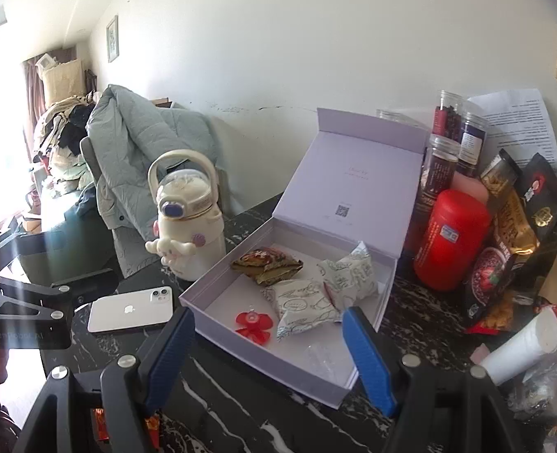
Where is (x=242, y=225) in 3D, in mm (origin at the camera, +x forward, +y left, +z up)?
(529, 76, 3)

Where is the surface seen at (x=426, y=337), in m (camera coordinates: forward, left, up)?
(0.296, -0.217, -0.156)

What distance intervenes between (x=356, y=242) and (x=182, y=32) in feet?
3.747

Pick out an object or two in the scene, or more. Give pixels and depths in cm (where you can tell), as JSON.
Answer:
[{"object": "white cup", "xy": [525, 344]}, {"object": "box", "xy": [352, 188], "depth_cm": 42.7}]

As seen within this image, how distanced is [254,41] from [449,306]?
872 mm

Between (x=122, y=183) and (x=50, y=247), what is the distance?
0.496m

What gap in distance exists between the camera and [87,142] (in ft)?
2.132

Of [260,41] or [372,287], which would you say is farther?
[260,41]

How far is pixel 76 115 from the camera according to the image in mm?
1517

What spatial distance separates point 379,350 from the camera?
0.079 m

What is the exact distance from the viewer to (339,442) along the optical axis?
0.188 metres

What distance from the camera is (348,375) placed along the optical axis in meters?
0.257

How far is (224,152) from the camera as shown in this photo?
0.982 m

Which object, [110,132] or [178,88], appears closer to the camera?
[110,132]

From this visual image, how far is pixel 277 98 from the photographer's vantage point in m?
0.713

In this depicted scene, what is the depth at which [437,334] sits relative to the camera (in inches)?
11.72

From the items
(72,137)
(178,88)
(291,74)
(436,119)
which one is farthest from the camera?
(72,137)

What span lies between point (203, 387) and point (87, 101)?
2.674 meters
